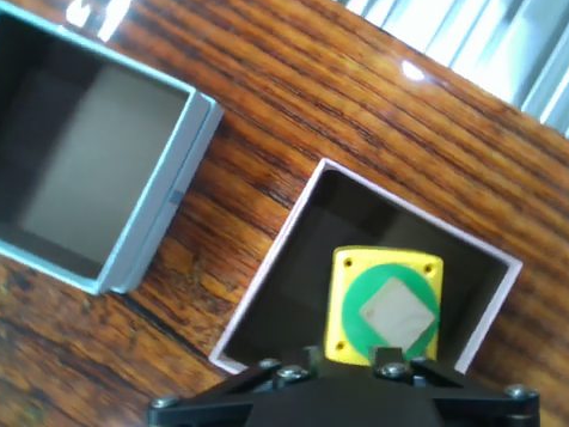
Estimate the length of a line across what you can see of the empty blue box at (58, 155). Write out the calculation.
True span ≈ 14.9 cm
Edges: (13, 259), (106, 47)
Span in the image = √((106 − 13)² + (259 − 47)²) = 232 px
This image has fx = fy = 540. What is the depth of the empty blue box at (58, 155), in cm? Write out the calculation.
Depth = focal length × true span / span in the image = 540 × 14.9 / 232 = 34.7 cm
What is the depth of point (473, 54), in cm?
42.3
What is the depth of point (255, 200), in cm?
41.5
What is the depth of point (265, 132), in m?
0.42
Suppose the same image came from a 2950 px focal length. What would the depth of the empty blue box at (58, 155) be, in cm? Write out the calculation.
Depth = focal length × true span / span in the image = 2950 × 14.9 / 232 = 189.5 cm
